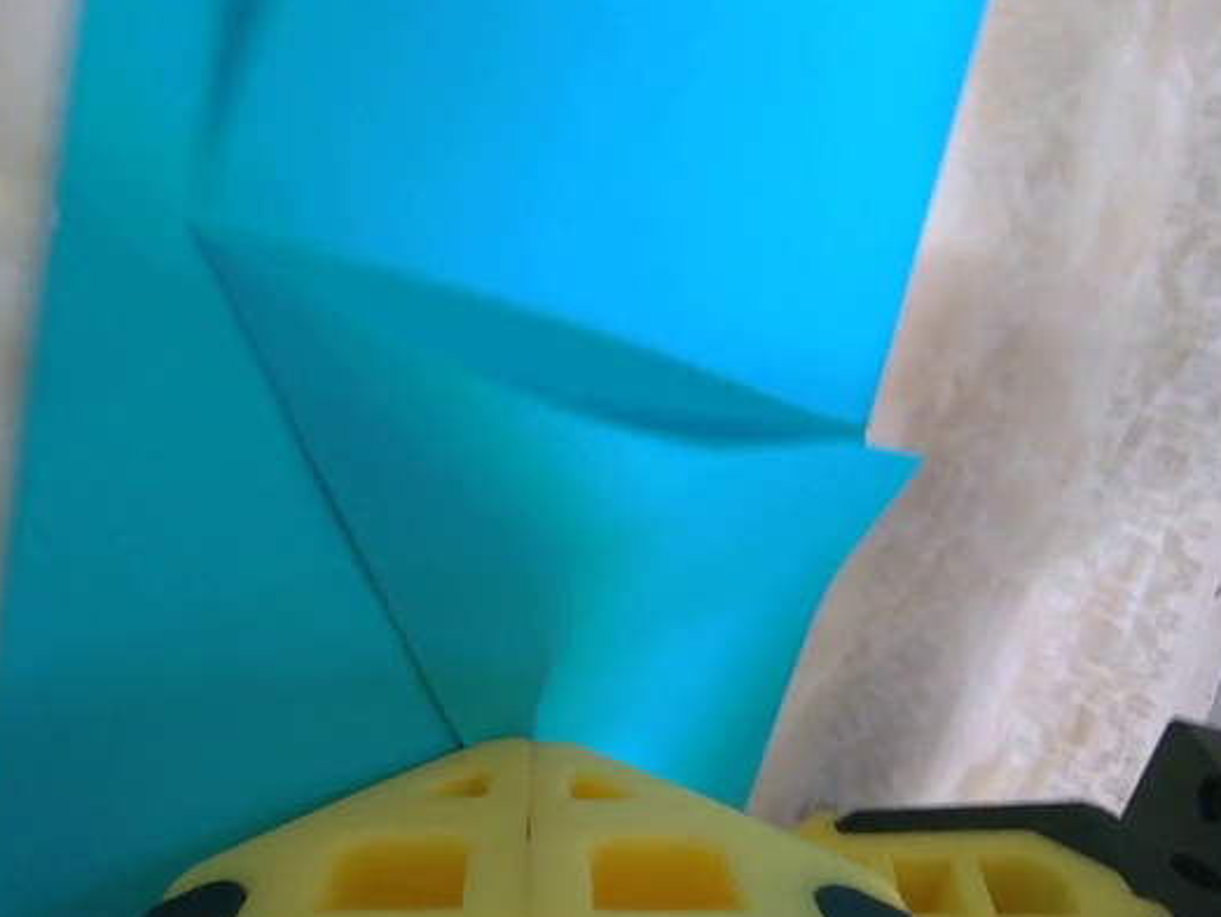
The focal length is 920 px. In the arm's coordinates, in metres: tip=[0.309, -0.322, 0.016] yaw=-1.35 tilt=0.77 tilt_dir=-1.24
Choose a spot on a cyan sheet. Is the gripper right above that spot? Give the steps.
Cyan sheet: pixel (562, 92)
Going straight down, the gripper lands at: (518, 776)
Error right in the image: about 0.004 m
Error up in the image: about 0.066 m
Image right, in the arm's axes = (cos(yaw), sin(yaw)) = (cos(-1.35), sin(-1.35)) = (0.219, -0.976)
Image up, in the arm's axes = (-sin(yaw), cos(yaw)) = (0.976, 0.219)
Move = error right * image right + error up * image up = 0.004 * (0.219, -0.976) + 0.066 * (0.976, 0.219) = (0.065, 0.011) m
Goal = tip + move = (0.309, -0.322) + (0.065, 0.011) = (0.374, -0.311) m
Length of the move = sqrt(0.065^2 + 0.011^2) = 0.066 m
Lined up (within 0.02 m)? 0.066 >= 0.02, so no
